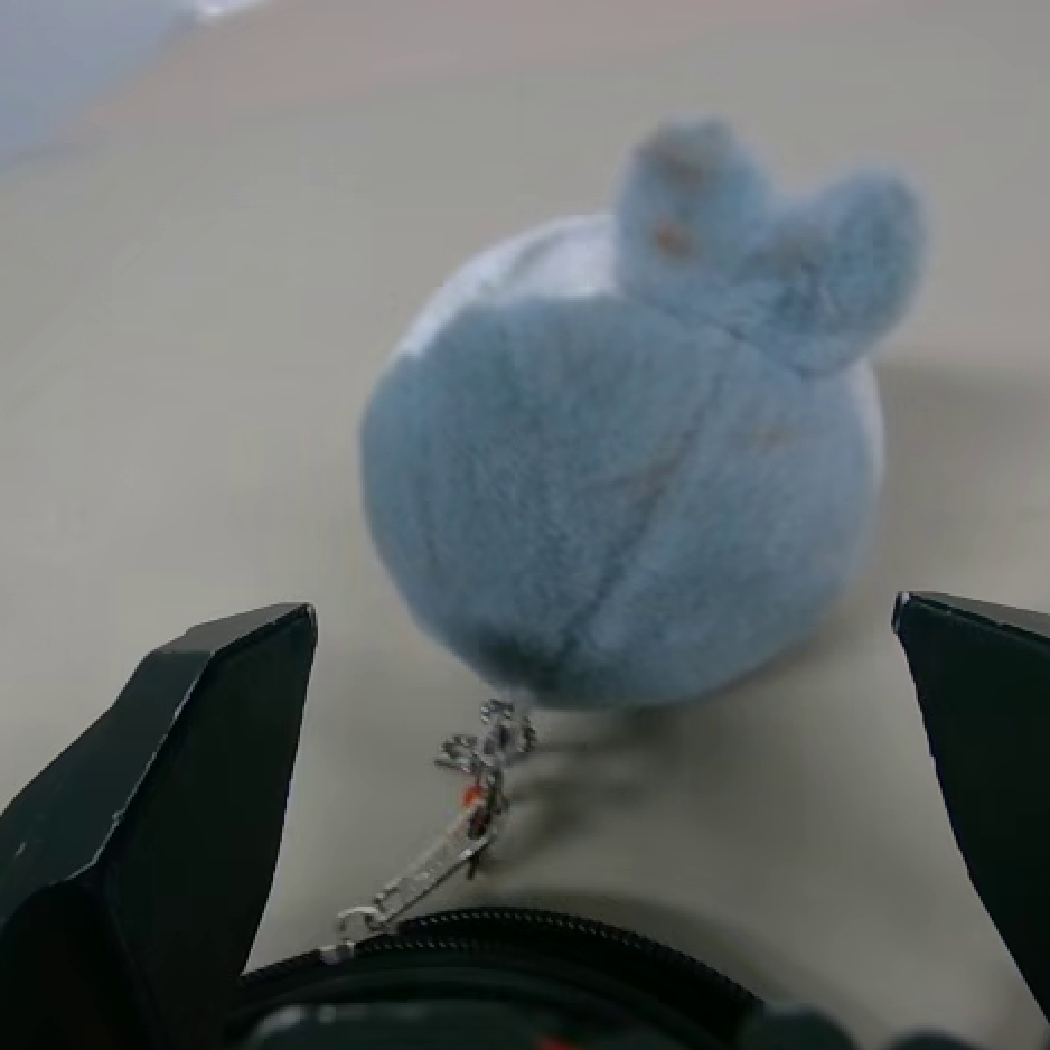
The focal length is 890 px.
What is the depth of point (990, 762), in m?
0.083
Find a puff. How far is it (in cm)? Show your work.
Location: (630, 457)
Edge pixels: (547, 700), (721, 128)
Apparent span = √((721 - 547)² + (700 - 128)²) = 598 px
True span ≈ 7.5 cm
Distance = focal length · true span / apparent span = 890 · 7.5 / 598 = 11.2 cm
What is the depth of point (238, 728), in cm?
7.9
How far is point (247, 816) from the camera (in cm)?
8.0
